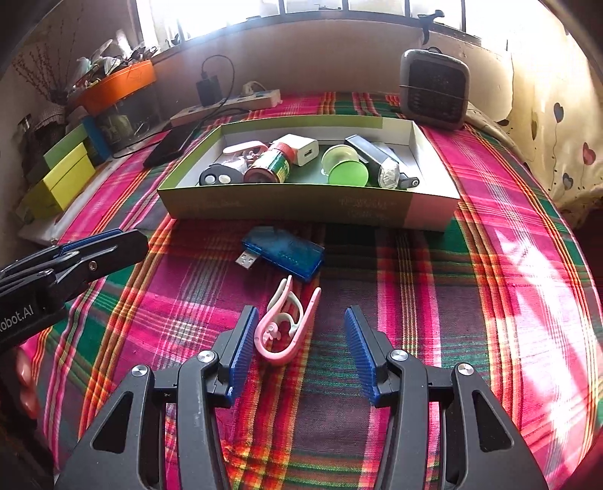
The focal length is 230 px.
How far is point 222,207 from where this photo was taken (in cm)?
17.3

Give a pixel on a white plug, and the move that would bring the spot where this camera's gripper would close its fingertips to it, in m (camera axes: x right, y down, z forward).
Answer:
(303, 151), offset (0.003, -0.137, 0.085)

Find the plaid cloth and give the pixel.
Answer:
(415,302)

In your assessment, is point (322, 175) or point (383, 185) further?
point (322, 175)

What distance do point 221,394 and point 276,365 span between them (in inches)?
2.03

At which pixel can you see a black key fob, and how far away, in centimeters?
(219,177), 17.5 centimeters

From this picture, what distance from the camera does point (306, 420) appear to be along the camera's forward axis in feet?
0.303

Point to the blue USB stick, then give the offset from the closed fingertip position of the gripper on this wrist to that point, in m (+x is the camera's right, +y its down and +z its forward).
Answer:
[286,256], offset (-0.009, -0.034, 0.010)

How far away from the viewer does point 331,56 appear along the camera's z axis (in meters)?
0.373

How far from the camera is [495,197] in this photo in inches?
7.08

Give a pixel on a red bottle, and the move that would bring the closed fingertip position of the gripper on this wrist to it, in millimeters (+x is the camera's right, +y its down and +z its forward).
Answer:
(270, 168), offset (-25, -103, 44)

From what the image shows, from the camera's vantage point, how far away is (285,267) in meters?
0.141

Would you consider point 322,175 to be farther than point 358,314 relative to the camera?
Yes

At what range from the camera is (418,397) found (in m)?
0.054

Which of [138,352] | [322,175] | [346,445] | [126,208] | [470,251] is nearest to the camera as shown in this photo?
[346,445]

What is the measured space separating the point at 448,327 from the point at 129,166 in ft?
1.662

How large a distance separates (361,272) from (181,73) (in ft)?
2.172

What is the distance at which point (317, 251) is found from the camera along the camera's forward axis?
139 millimetres

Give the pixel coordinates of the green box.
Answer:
(302,207)

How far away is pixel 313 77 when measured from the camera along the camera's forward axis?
0.420 metres

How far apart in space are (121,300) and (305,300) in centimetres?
15.1

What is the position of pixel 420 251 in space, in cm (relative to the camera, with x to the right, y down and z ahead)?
(8.4, -0.1, 14.7)

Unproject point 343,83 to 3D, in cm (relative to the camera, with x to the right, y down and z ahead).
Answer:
(9.8, -38.6, 42.1)
